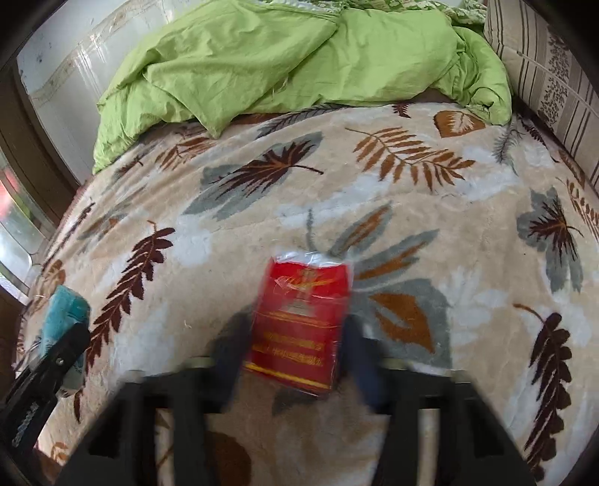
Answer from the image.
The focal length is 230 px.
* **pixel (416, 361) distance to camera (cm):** 11.3
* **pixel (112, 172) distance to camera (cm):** 39.2
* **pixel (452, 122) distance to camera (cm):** 26.9
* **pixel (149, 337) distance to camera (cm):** 15.2
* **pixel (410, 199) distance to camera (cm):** 18.4
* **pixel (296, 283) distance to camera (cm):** 13.2
